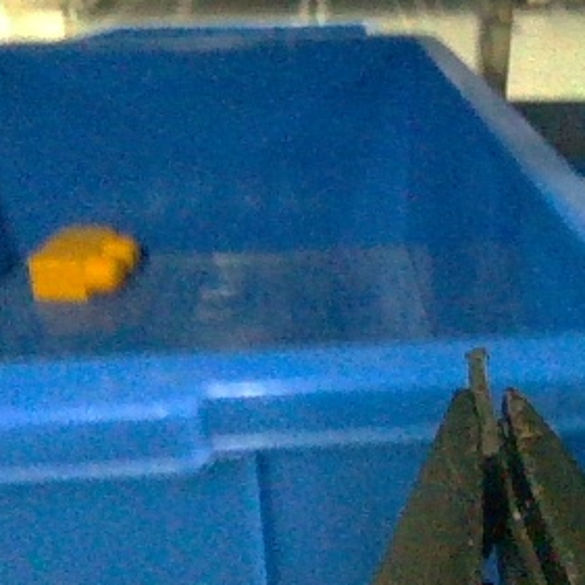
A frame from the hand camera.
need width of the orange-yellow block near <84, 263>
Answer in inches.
3.0 in
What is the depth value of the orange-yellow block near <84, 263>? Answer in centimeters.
57.7 cm
